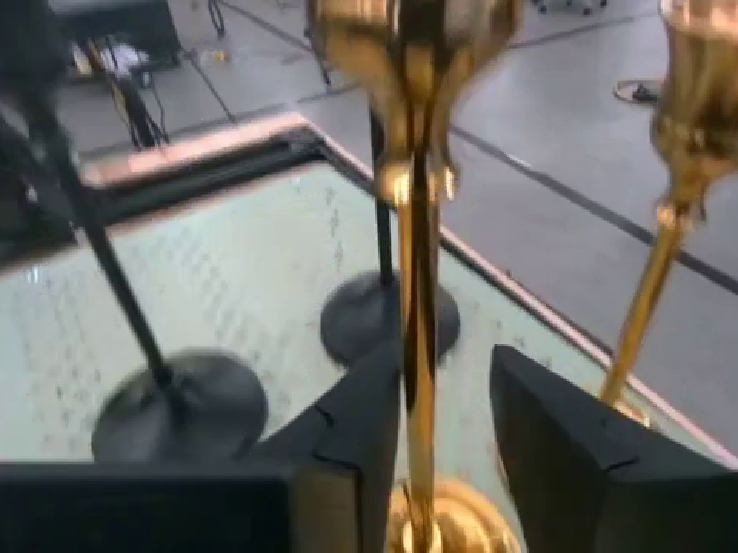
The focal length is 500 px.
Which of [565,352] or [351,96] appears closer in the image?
[565,352]

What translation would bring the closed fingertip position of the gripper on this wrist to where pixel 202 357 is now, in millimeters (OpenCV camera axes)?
(-89, 16, 112)

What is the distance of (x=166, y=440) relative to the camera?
0.19m

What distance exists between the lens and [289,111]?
115.04 inches

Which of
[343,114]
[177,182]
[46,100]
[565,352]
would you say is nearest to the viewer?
[46,100]

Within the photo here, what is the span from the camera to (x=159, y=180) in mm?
666

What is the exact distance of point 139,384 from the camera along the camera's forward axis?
0.707 feet

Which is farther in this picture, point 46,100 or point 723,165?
point 46,100

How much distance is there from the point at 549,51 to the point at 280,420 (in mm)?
3887

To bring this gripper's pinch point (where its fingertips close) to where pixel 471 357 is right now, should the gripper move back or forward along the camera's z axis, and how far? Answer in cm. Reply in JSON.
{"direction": "forward", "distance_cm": 12.5}

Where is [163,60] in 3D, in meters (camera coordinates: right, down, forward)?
(-1.391, -1.470, 3.476)

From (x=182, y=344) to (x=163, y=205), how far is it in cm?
43.5

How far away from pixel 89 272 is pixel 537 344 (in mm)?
252

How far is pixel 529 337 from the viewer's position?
23.9 centimetres

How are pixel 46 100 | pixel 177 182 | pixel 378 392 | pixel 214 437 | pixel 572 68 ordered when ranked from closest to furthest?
pixel 378 392 → pixel 46 100 → pixel 214 437 → pixel 177 182 → pixel 572 68

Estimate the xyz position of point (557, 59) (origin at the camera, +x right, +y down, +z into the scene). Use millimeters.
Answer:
(1297, -1494, 3353)

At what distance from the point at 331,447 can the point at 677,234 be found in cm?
9.4

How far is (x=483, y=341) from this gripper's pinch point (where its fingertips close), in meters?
0.14

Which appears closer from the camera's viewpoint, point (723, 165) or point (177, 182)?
point (723, 165)

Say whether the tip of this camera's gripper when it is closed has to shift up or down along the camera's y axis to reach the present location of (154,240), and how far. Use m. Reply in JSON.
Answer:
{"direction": "up", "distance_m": 0.041}

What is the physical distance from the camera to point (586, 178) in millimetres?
2163

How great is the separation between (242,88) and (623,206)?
2.40m

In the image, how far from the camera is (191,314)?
26.6cm

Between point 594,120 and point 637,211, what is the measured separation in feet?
2.88

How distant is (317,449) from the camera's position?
0.06 meters

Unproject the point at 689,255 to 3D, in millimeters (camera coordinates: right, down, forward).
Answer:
(1158, -74, 1727)

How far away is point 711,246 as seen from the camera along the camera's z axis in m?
1.76
